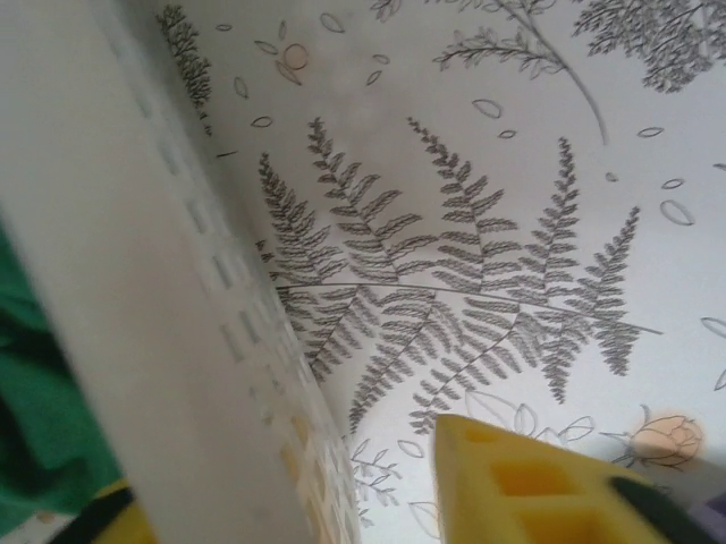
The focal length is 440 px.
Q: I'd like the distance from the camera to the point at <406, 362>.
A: Roughly 142 mm.
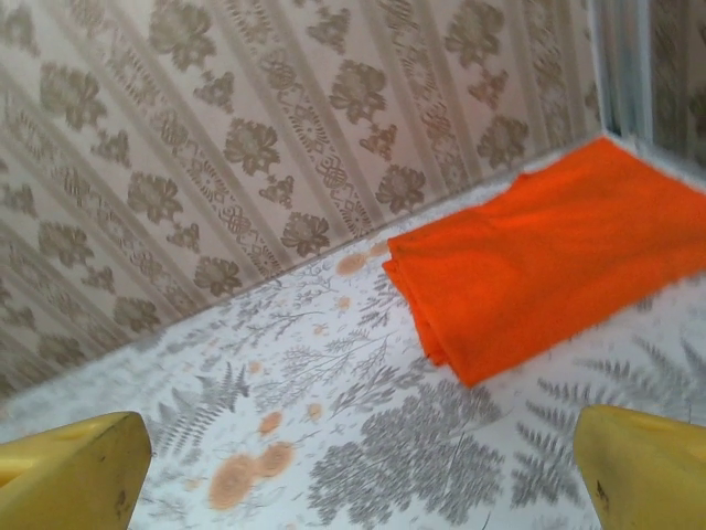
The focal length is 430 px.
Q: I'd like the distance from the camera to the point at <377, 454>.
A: Roughly 322 mm.
